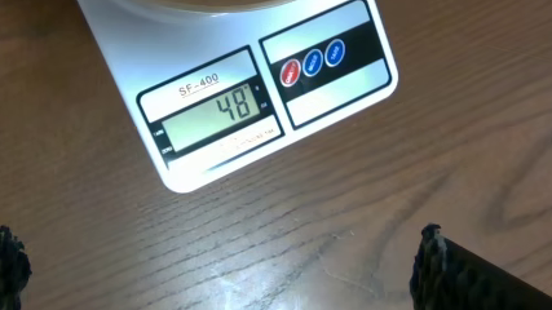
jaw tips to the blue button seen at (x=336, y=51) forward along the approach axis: 0.16 m
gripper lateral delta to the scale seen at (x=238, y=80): right: 0.01 m
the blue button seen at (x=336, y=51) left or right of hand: right
